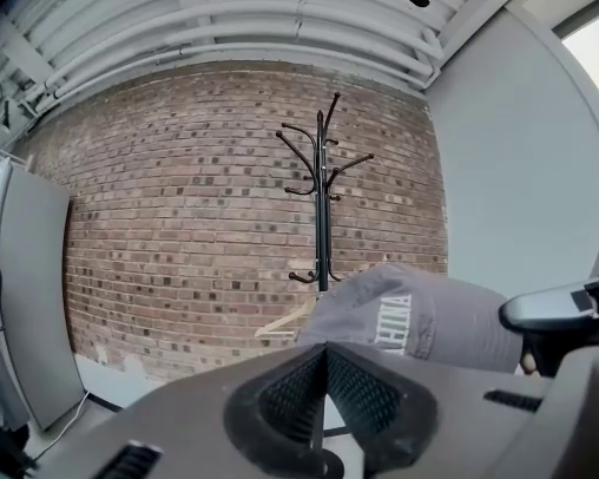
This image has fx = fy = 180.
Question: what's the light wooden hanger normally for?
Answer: It is normally used for hanging up clothes.

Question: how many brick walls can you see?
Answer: There is one brick wall.

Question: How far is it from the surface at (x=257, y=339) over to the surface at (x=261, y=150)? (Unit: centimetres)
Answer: 104.0

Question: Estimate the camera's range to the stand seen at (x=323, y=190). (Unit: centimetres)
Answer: 67.0

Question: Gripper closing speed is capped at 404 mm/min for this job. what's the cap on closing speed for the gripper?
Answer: The closing speed is capped at 404 mm/min.

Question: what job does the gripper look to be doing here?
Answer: It looks to be hanging a grey cap on a coat rack, or taking it off.

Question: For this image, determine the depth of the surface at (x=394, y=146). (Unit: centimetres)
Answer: 107.7

